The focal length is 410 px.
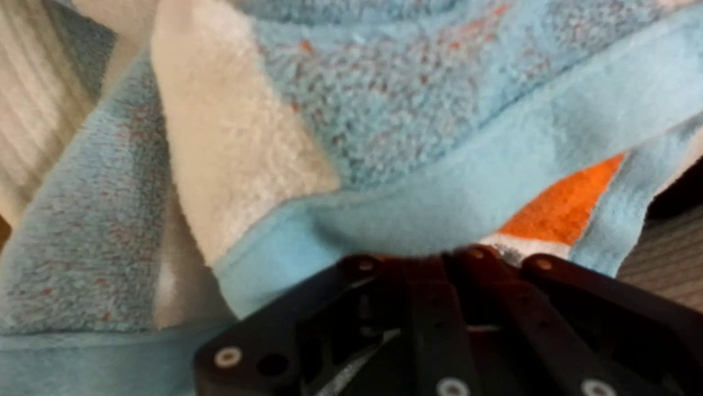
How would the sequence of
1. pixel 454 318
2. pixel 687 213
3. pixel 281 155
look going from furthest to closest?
pixel 687 213 > pixel 281 155 > pixel 454 318

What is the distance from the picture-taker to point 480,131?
0.109 metres

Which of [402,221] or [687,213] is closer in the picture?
[402,221]

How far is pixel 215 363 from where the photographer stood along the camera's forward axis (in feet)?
0.275

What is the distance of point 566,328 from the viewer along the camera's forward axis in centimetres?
8.8

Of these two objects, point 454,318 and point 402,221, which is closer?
point 454,318

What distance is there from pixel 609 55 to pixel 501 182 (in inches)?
1.70

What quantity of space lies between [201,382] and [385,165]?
0.066 m

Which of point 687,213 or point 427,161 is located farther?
point 687,213

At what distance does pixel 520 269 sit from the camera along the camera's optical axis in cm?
12.6

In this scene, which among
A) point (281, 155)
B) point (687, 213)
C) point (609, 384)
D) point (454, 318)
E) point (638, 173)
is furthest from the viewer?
point (687, 213)

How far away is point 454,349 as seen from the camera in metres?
0.079

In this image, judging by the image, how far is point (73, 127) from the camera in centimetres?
17.5

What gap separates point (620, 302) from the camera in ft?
0.340

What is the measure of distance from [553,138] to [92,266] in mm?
144

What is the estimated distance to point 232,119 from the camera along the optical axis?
11.3cm

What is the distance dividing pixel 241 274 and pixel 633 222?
15.5 cm

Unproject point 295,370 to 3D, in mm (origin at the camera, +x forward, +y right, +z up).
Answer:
(86, -12, -36)

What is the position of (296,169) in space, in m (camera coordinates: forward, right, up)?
(0.113, -0.015, 0.008)

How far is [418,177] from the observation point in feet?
0.360

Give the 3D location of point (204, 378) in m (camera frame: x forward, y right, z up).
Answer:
(0.079, -0.028, -0.035)

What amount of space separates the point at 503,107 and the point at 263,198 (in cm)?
7.0

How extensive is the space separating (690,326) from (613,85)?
0.207 ft
